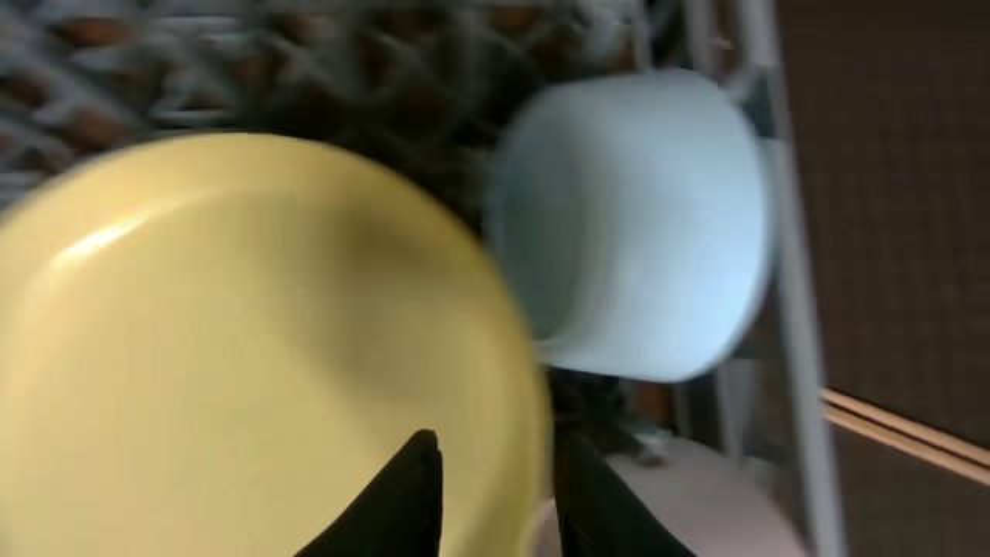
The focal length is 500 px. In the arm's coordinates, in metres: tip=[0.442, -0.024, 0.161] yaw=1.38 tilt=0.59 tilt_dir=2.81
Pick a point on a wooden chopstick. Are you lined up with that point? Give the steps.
Wooden chopstick: pixel (908, 427)
Spot straight below the gripper: (467, 387)
Gap right in the picture ~ 0.246 m
Gap up in the picture ~ -0.023 m
Picture right, in the arm's axes = (cos(yaw), sin(yaw)) = (cos(1.38), sin(1.38)) = (0.190, 0.982)
Picture up, in the arm's axes = (-sin(yaw), cos(yaw)) = (-0.982, 0.190)
Move = gap right * picture right + gap up * picture up = 0.246 * (0.190, 0.982) + (-0.023) * (-0.982, 0.190) = (0.069, 0.237) m
New position = tip + move = (0.442, -0.024) + (0.069, 0.237) = (0.511, 0.213) m
Distance to move = sqrt(0.069**2 + 0.237**2) = 0.247 m
Lined up (within 0.02 m)? 0.247 >= 0.02, so no
